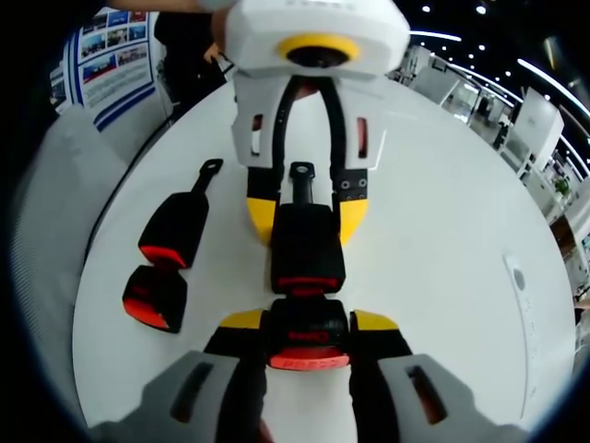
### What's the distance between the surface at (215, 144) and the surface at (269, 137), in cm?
I'd say 21.2 centimeters.

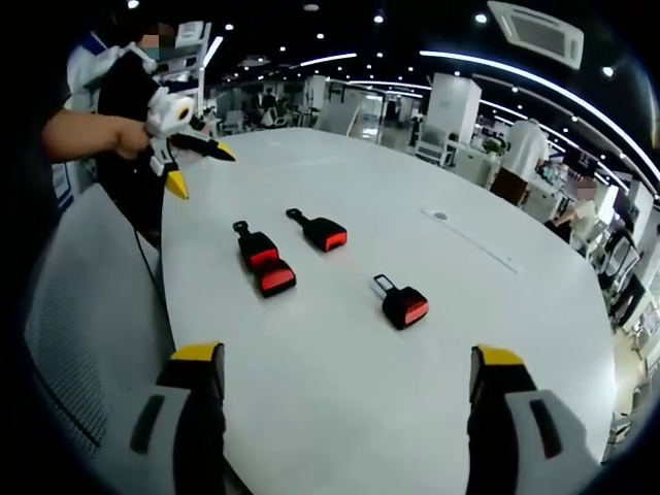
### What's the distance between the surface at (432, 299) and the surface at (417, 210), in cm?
I'd say 30.1 centimeters.

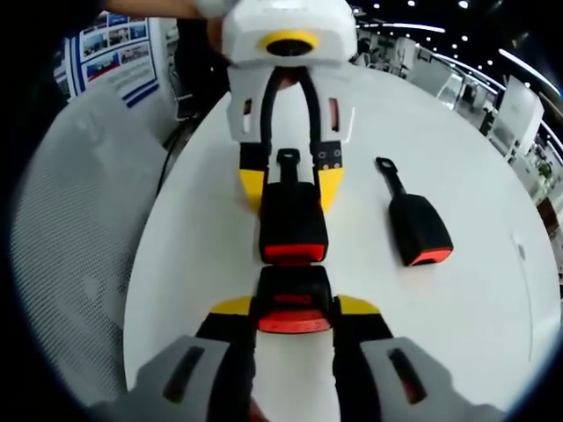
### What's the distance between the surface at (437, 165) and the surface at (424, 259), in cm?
I'd say 21.9 centimeters.

